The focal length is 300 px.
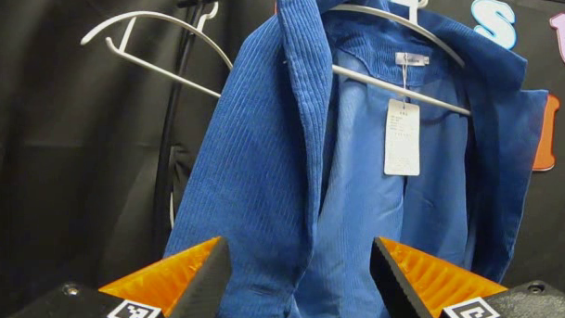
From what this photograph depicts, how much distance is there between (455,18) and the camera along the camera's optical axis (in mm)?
757

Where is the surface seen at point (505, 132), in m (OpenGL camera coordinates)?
(0.274, 0.024, -0.291)

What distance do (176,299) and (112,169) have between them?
74.9 centimetres

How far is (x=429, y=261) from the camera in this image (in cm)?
12.3

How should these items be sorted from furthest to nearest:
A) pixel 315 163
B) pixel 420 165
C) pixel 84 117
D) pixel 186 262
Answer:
pixel 84 117 > pixel 420 165 > pixel 315 163 > pixel 186 262

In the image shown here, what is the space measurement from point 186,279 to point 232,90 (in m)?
0.152

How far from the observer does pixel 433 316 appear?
8.0cm

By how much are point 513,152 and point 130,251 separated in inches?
38.21

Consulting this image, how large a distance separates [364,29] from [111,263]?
0.884 metres

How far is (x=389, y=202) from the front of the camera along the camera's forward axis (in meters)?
0.333

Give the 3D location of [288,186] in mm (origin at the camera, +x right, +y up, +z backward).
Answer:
(4, -23, -217)

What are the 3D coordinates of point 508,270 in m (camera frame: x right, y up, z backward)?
(0.716, -0.471, -0.703)

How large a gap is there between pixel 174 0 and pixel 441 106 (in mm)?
962

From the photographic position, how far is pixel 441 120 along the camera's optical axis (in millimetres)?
346

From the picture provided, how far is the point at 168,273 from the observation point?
0.396 ft

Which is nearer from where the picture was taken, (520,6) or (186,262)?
(186,262)

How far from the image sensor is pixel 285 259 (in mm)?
221

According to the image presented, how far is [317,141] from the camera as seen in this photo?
18.8 cm

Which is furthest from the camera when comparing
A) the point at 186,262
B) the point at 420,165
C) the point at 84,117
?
the point at 84,117

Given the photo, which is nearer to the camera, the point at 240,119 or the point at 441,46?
the point at 240,119

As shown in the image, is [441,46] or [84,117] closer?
[441,46]

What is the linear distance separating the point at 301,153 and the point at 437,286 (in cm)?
14.3

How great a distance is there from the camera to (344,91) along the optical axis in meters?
0.292
